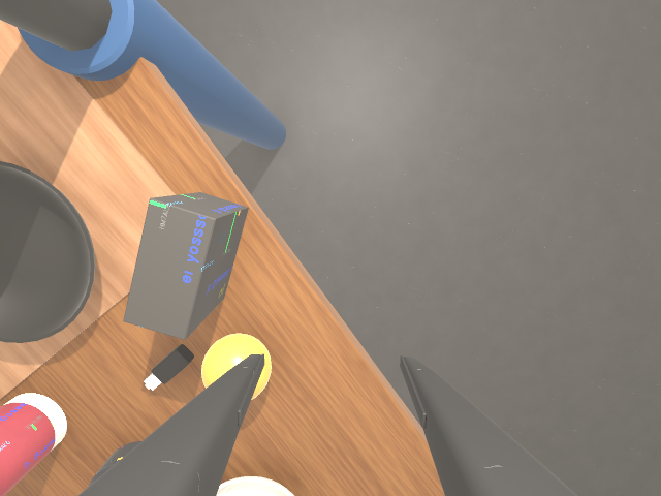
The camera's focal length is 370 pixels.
Question: How far back from the lens is the ball at (230, 355)? (in millimeters) Roughly is fine. Number only.
Answer: 285

Question: Ranking the box at (184, 261) and pixel (40, 457) by distance from the camera, which comes out farther?
Answer: pixel (40, 457)

Question: What distance separates the plug at (169, 367) from the camera? (in millimeters) Roughly is fine. Number only.
Answer: 324

Question: Where along the depth axis is the bowl at (40, 257), counting from the camera? (in millimeters) Roughly is fine. Number only.
Answer: 315

Question: Measure how far the ball at (230, 355) and pixel (377, 253) are from each other. (in millimeters) Roughly is fine. Number only.
Answer: 850

Question: Tell me how far into the scene pixel (377, 253) sits, measured from the camera. (in millimeters) Roughly is fine. Number only.
Answer: 1103

Question: Pixel (370, 209) is how far from the camera? (in millimeters) Roughly is fine. Number only.
Answer: 1078

Question: depth of pixel (331, 153)
(in millimeters) Roughly is fine. Number only.
Answer: 1050

